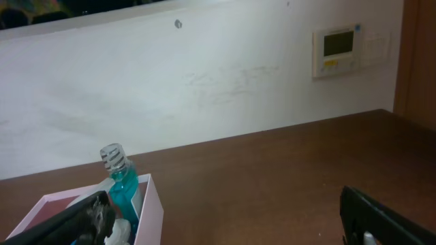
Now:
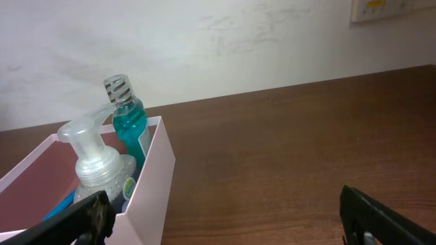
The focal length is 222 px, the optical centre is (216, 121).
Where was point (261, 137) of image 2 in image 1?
[241, 186]
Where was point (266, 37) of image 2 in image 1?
[242, 90]
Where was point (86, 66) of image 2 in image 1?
[75, 118]
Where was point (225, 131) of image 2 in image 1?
[209, 179]
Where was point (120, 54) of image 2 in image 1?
[108, 107]
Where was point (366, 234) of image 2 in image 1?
on the gripper
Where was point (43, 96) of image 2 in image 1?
[29, 147]
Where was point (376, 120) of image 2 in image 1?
[339, 165]
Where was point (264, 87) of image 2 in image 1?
[243, 132]
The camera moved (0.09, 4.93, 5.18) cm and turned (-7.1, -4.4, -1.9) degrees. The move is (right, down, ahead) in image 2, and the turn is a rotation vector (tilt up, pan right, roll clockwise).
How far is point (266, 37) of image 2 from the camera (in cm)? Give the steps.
Same point in image 1: (242, 90)
Lens distortion: small
Corrected for the turn = (242, 90) rotated by (7.1, 4.4, 1.9) degrees = (262, 62)
Parallax in y = 62 - 37 = 25 px
Pixels from centre = 62 - 121 = -59 px
Depth = (focal length * move down - pixels from centre * move ahead) / parallax = (222 * 4.93 - (-59) * 5.18) / 25 = (1094.46 - (-305.62)) / 25 = 1400.08 / 25 = 56.0 cm
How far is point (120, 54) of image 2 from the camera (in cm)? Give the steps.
Same point in image 1: (108, 107)
Lens distortion: small
Corrected for the turn = (108, 107) rotated by (7.1, 4.4, 1.9) degrees = (128, 77)
Parallax in y = 77 - 54 = 23 px
Pixels from centre = 77 - 121 = -44 px
Depth = (focal length * move down - pixels from centre * move ahead) / parallax = (222 * 4.93 - (-44) * 5.18) / 23 = (1094.46 - (-227.92)) / 23 = 1322.38 / 23 = 57.5 cm
